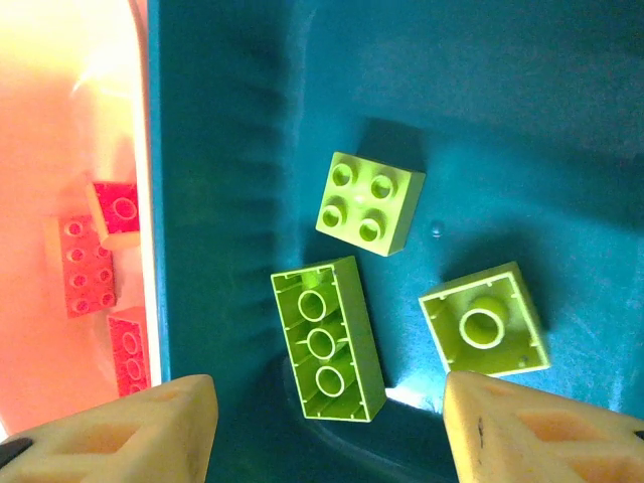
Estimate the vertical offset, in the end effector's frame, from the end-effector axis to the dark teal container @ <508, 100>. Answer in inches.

It's 2.3 in up in the gripper's frame.

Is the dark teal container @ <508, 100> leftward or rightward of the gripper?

My answer: right.

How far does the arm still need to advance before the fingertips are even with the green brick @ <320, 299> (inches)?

2.7 in.

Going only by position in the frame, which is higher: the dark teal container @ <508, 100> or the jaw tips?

The dark teal container @ <508, 100> is higher in the frame.

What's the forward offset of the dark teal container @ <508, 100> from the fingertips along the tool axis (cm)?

7.1 cm more.

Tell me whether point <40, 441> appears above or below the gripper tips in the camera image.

In the camera image, point <40, 441> is below the gripper tips.

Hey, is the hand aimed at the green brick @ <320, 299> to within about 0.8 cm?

Nope

